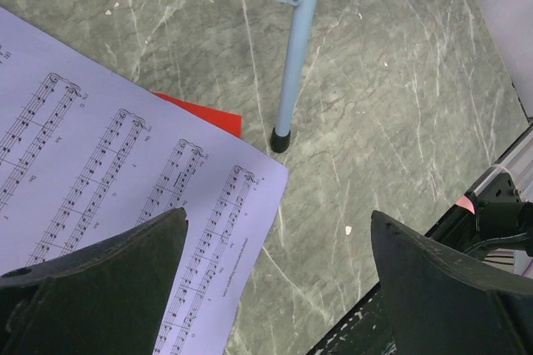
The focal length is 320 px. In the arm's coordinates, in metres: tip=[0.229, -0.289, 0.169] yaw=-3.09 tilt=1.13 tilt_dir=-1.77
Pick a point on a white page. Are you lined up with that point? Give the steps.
White page: pixel (74, 120)
Spot straight below the gripper: (204, 226)
Offset right in the image ≈ -0.104 m
Offset up in the image ≈ 0.077 m
Image right, in the arm's axes = (cos(yaw), sin(yaw)) = (cos(-3.09), sin(-3.09)) = (-0.999, -0.052)
Image up, in the arm's axes = (-sin(yaw), cos(yaw)) = (0.052, -0.999)
Move = offset right × image right + offset up × image up = -0.104 × (-0.999, -0.052) + 0.077 × (0.052, -0.999) = (0.108, -0.072) m
Goal = tip + move = (0.229, -0.289) + (0.108, -0.072) = (0.337, -0.361) m
Distance to move = √(0.108² + (-0.072)²) = 0.130 m
Lined up (within 0.02 m)? 0.130 ≥ 0.02, so no
